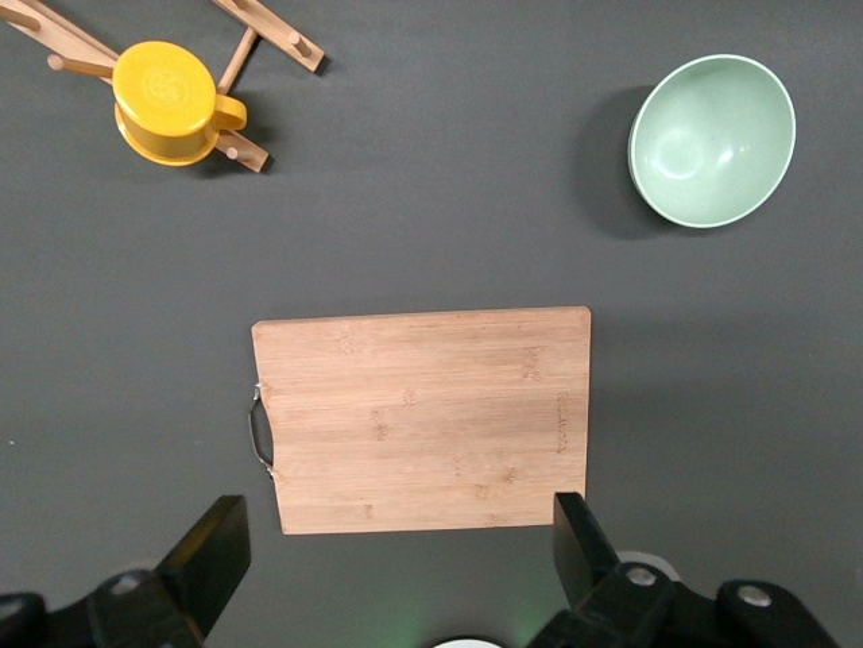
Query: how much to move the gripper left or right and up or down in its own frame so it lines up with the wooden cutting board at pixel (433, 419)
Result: 0.008 m right, 0.061 m down
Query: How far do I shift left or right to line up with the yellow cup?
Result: 0.179 m left
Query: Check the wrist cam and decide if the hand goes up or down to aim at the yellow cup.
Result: up
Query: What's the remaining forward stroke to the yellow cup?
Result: 0.225 m
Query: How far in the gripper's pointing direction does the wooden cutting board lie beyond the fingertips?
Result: 0.366 m
